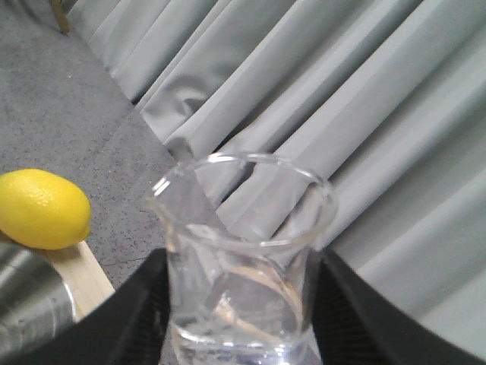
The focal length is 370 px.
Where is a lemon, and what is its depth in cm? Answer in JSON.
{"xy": [44, 209], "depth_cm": 30.5}
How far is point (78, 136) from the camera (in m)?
0.56
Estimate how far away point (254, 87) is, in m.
0.67
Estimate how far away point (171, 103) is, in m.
0.76
